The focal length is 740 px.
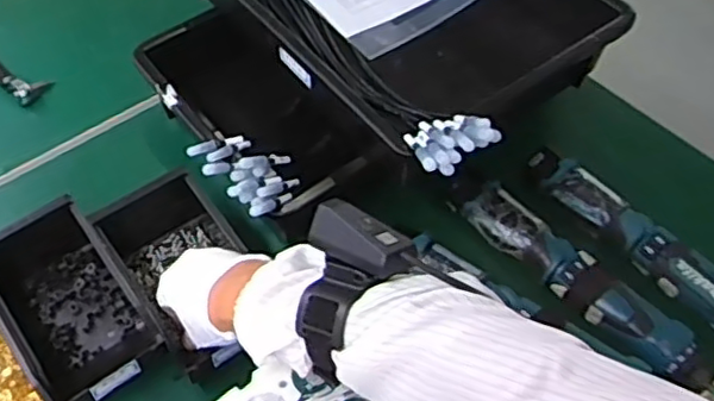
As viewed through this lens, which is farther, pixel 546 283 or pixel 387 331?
pixel 546 283

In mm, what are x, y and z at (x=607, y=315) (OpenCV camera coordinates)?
(218, 100, 680)

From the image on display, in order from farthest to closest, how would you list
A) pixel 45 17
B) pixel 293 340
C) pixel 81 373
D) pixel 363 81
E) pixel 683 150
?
pixel 45 17 > pixel 683 150 > pixel 363 81 > pixel 81 373 > pixel 293 340

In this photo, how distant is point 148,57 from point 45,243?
0.225 meters

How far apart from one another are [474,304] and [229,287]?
19.3cm

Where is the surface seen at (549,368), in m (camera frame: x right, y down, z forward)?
(0.091, 0.080, 0.371)

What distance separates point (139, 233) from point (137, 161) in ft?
0.348

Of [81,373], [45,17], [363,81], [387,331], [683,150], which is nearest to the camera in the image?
[387,331]

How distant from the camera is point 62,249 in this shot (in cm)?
71.7

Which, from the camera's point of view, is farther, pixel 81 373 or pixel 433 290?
pixel 81 373

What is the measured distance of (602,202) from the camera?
73.7 centimetres

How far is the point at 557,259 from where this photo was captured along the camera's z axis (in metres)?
0.713

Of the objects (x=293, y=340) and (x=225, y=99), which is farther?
(x=225, y=99)

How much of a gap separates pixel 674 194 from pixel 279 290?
1.761 feet

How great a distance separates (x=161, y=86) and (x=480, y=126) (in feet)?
1.197

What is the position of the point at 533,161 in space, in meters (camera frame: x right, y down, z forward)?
(0.178, -0.041, 0.772)

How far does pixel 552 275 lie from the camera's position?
27.75 inches

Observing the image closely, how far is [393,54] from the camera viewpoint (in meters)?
0.778

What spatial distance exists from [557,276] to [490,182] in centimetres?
11.1

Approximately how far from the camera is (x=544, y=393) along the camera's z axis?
0.365m

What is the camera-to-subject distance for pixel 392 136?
0.623 m

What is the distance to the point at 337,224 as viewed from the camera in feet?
1.573

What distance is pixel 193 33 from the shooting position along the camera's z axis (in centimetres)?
78.5
